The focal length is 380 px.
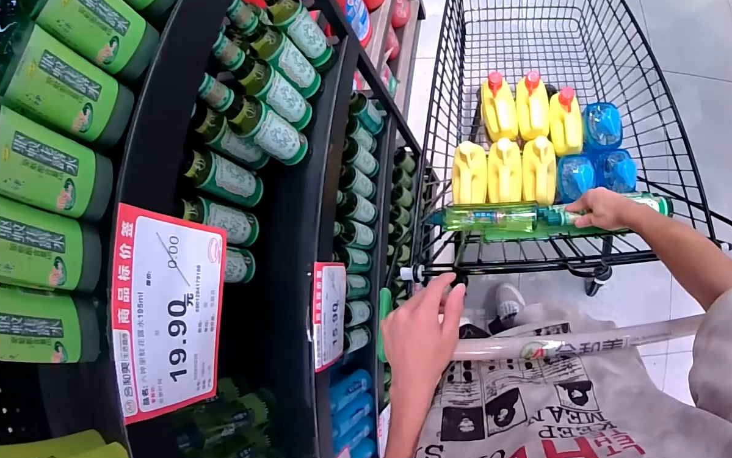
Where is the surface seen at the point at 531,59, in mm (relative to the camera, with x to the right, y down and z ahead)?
(436, -465, 877)

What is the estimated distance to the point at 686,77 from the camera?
1059mm

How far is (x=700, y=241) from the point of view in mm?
286

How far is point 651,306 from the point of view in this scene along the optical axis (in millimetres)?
1070

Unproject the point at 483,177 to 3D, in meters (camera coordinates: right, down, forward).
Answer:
(0.246, -0.107, 0.757)

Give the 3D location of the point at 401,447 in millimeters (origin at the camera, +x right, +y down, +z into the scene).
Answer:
(22, 240, 362)

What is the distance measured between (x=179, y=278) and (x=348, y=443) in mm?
495

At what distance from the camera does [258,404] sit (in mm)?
455

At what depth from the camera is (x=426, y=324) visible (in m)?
0.38

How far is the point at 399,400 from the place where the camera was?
38.8 cm

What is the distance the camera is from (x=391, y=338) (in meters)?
0.41

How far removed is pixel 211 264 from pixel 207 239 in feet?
0.06

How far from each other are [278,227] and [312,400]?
23.6 cm

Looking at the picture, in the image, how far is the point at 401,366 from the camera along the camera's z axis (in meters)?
0.39

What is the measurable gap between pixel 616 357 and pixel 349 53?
1.790 ft

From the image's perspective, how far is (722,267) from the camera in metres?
0.24

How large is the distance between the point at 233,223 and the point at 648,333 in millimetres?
524
